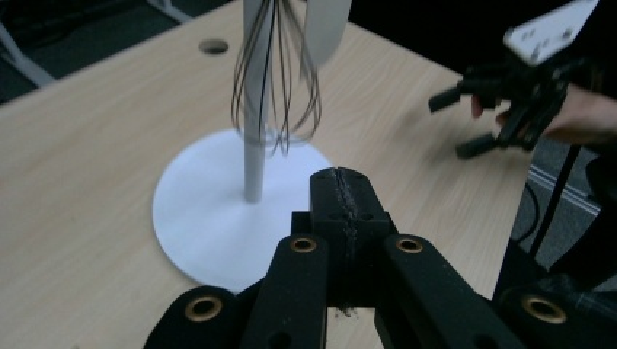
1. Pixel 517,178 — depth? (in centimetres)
Roughly 43.9 cm.
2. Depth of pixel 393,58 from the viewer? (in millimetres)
Roughly 576 mm.
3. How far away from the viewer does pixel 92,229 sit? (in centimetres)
Roughly 31.8 cm.
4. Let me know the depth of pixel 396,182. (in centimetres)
Roughly 40.6 cm.
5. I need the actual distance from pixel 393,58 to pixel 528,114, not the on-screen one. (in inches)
Roughly 11.5 in.
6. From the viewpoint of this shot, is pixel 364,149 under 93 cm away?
Yep.
